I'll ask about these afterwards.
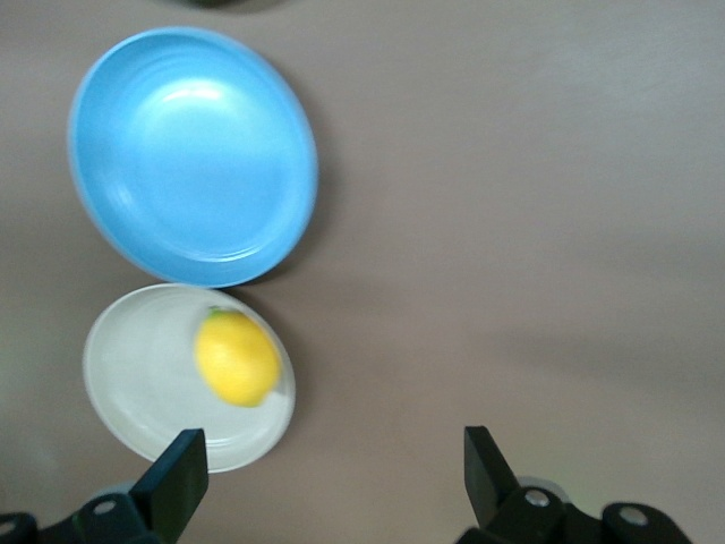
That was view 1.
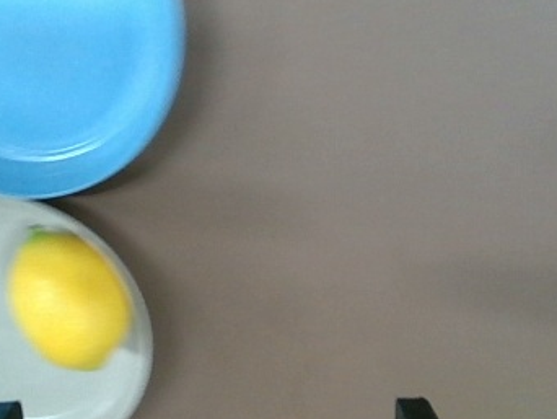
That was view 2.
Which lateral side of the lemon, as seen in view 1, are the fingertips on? Right
